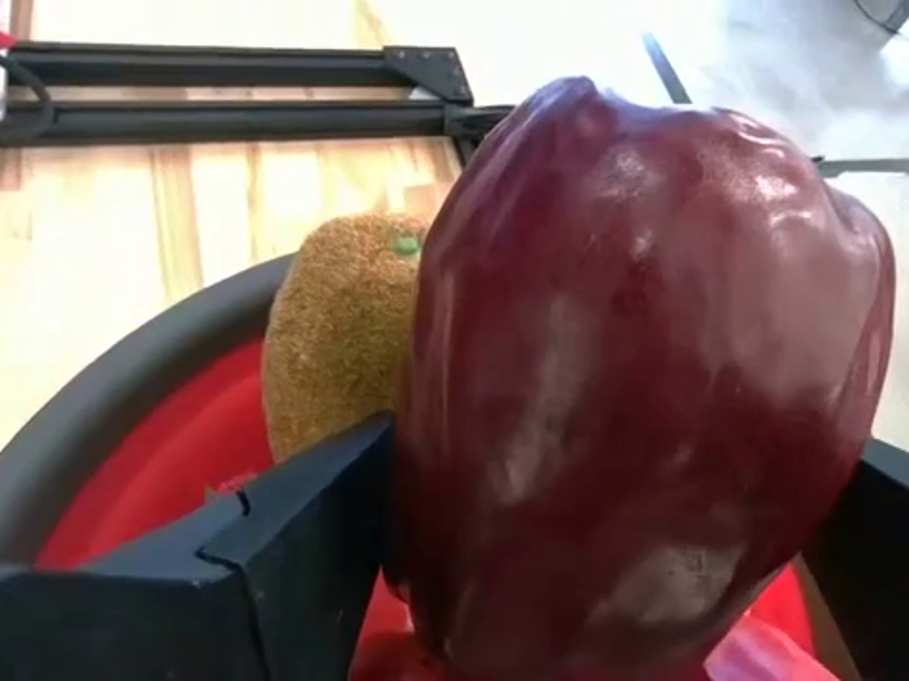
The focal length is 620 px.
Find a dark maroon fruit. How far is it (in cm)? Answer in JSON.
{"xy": [641, 360], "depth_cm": 6.7}
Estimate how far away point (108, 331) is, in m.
0.344
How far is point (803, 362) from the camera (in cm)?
7.0
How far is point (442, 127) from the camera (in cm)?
47.5
